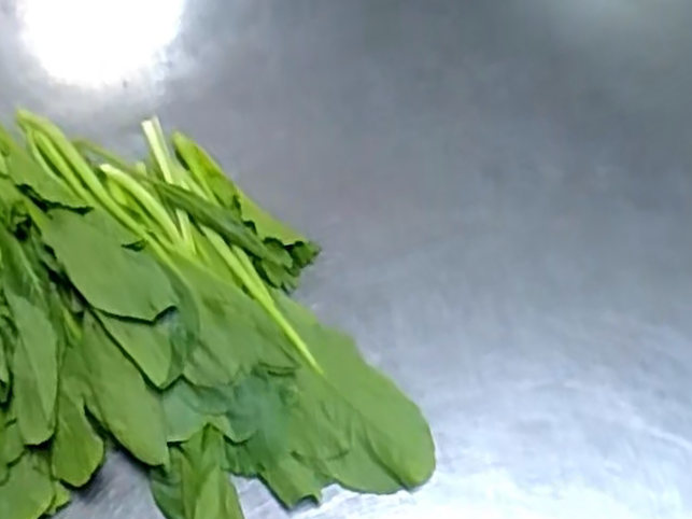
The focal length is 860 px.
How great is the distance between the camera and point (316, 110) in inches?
27.49

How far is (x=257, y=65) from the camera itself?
718mm

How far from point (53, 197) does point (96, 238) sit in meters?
0.044

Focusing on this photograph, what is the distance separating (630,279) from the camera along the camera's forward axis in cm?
62.5

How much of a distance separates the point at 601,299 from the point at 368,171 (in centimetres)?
19.8

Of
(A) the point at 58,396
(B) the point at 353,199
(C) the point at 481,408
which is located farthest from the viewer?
(B) the point at 353,199

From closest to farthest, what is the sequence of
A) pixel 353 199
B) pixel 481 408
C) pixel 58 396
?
pixel 58 396 → pixel 481 408 → pixel 353 199

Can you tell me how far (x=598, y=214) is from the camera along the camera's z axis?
66.0cm

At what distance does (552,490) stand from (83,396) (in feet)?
0.993

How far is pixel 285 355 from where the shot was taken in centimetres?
55.8

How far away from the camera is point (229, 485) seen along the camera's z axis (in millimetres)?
543

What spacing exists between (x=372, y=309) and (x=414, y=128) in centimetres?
15.5

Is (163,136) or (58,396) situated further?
(163,136)

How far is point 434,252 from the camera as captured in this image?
0.640 meters

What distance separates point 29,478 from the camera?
1.734 feet

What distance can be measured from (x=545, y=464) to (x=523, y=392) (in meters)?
0.051

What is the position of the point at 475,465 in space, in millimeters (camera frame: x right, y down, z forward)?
(84, 134, 554)

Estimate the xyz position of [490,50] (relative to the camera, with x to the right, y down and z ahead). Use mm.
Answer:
(116, -169, 715)

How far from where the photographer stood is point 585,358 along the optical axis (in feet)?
1.916

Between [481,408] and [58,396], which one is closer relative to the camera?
[58,396]

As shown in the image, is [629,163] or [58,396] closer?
[58,396]

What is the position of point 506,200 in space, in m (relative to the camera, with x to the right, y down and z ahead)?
(0.120, -0.044, 0.657)

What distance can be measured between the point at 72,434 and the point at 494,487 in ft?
0.873
